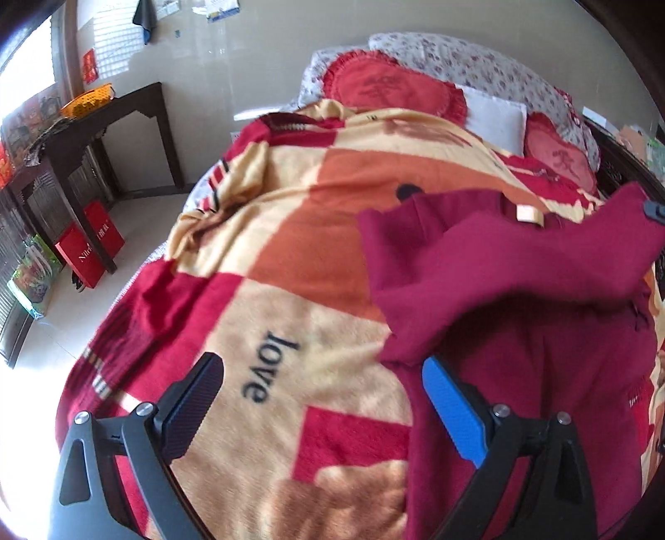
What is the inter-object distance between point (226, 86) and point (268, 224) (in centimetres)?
129.5

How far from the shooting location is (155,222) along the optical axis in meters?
1.257

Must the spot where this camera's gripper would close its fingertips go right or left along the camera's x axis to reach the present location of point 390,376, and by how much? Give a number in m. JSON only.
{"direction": "right", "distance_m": 0.049}

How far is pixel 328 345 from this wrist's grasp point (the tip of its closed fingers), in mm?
49

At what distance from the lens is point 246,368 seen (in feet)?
0.528

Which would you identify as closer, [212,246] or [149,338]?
[149,338]

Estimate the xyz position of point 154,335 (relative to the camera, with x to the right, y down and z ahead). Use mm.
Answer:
(-131, 40, 167)

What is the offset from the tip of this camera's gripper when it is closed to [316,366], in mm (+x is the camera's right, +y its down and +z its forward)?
(-3, 22, 38)

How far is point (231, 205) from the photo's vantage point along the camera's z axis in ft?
0.891

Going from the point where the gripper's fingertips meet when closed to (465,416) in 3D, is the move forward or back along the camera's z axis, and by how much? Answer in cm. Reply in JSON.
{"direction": "back", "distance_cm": 6.2}

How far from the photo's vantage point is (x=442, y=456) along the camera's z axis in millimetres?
120

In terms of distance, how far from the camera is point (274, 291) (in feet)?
0.648

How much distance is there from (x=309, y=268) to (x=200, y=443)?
157 millimetres

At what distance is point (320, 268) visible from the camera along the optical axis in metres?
0.212

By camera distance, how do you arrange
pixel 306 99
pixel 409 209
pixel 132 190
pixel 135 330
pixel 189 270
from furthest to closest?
pixel 132 190, pixel 306 99, pixel 409 209, pixel 189 270, pixel 135 330

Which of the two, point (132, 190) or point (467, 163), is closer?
point (467, 163)

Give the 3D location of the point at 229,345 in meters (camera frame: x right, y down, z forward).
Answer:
(-0.065, 0.043, 0.168)

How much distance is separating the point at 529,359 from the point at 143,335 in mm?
309

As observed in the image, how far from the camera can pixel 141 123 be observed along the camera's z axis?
1099 mm

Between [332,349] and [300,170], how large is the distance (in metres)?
0.227

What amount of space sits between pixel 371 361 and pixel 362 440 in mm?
57

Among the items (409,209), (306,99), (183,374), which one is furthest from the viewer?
(306,99)

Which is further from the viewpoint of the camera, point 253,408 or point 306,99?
point 306,99

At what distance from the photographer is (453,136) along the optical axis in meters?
0.339

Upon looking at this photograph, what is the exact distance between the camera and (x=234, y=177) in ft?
0.928

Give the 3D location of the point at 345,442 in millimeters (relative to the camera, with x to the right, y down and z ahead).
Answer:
(15, 101, 139)

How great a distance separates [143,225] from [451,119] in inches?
63.95
